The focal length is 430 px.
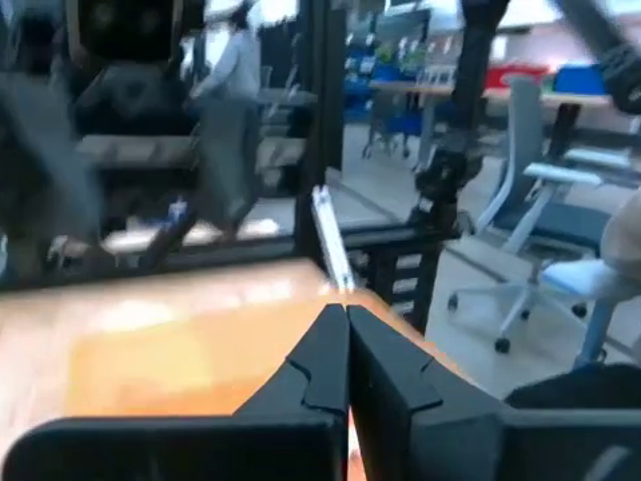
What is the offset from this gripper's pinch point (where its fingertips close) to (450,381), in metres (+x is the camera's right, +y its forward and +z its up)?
(0.015, -0.042, -0.002)

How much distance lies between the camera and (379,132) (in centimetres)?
523.7

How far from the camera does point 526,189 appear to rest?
1.771 metres

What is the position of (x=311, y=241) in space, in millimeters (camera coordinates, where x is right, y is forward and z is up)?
(-13, 623, -1)

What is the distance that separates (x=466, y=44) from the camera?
645 millimetres

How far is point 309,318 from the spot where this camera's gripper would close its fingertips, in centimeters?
29.0

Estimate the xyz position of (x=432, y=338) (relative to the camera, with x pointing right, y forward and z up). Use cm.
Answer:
(47.8, 188.3, -42.4)

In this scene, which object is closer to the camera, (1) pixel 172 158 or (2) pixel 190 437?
(2) pixel 190 437

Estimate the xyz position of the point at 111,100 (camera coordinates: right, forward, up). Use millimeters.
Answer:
(-93, 187, 62)

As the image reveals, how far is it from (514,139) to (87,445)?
1908 mm

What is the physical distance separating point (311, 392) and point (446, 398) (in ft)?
0.063

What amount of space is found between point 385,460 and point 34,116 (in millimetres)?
158

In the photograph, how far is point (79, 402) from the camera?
294 millimetres

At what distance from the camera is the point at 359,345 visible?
0.084 metres

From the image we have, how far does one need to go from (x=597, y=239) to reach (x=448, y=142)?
1.240 m

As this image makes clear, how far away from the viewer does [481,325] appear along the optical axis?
199.4 cm

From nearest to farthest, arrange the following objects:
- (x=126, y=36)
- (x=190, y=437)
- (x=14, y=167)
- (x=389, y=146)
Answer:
1. (x=190, y=437)
2. (x=14, y=167)
3. (x=126, y=36)
4. (x=389, y=146)

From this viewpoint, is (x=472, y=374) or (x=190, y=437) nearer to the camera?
(x=190, y=437)

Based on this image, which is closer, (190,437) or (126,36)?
(190,437)

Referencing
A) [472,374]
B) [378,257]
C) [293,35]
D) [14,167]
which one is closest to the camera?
[14,167]

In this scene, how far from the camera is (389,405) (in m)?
0.069

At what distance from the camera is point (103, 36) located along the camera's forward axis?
0.603 ft

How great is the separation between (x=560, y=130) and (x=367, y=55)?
2541mm

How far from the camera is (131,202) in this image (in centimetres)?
19.9

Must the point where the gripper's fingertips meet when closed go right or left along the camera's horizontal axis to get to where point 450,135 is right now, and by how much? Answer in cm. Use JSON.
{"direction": "right", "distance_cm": 20.0}

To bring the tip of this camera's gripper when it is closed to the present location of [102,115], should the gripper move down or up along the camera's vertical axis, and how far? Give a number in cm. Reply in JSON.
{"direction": "up", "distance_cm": 7.5}
